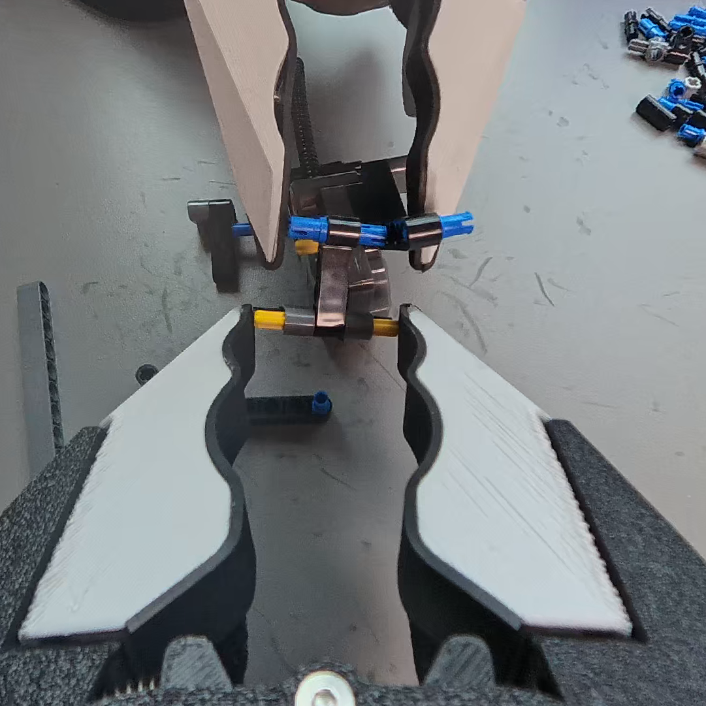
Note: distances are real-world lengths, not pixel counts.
As the crow flies, pixel (445, 351) to pixel (322, 625) is 9.4 centimetres.
As the crow flies, the yellow axle at (266, 319) to the pin at (322, 403) is 4.3 centimetres.
As the crow flies, pixel (330, 514) to pixel (172, 475) is 9.3 centimetres.
As the crow flies, pixel (524, 567) to pixel (4, 19) is 31.9 centimetres.
The distance from the camera to the yellow axle at (266, 319) comes out to 13.7 centimetres.
Checking the pin at (322, 403) against pixel (172, 475), the farther from the camera turns out to be the pin at (322, 403).
From the viewpoint of this photo, pixel (330, 514) is 16.6 centimetres away.
